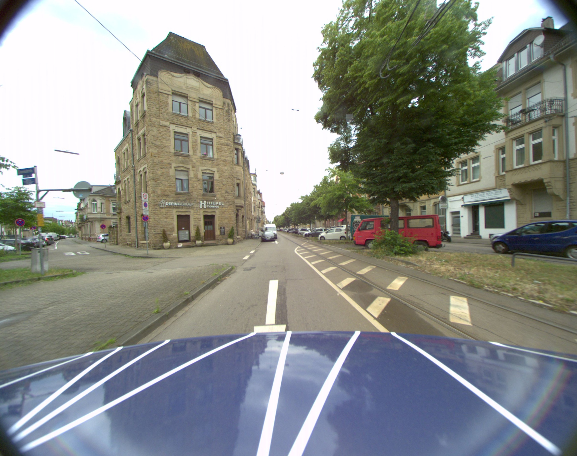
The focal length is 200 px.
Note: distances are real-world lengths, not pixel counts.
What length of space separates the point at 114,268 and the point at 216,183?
12023 mm

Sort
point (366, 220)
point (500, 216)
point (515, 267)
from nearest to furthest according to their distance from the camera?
1. point (515, 267)
2. point (366, 220)
3. point (500, 216)

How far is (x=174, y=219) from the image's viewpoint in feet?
59.5

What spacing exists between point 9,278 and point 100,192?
4458 cm

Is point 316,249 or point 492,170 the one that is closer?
point 316,249

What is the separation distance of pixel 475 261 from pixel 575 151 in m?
12.4

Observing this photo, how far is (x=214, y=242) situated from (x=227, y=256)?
7.53 metres

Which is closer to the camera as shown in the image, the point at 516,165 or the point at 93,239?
the point at 516,165

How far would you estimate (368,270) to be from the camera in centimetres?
765

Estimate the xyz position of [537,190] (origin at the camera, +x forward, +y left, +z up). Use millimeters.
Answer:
(14009, -17125, 2764)

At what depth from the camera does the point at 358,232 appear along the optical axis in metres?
12.1

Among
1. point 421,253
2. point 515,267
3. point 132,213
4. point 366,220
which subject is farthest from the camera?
point 132,213

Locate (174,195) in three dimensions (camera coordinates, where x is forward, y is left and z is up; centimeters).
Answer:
(1865, 1059, 317)

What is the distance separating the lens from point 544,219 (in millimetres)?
13577

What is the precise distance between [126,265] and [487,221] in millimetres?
26163

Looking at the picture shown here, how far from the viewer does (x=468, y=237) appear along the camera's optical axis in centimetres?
1827

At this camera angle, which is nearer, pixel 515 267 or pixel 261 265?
pixel 515 267

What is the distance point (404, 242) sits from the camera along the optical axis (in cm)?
894

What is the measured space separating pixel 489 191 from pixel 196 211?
25.4 metres

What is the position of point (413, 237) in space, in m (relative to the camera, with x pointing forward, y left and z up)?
(10.54, -6.47, -0.39)

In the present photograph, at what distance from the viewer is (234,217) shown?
21327mm

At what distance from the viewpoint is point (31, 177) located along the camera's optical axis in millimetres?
6421

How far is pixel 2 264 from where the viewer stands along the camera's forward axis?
13.5 m
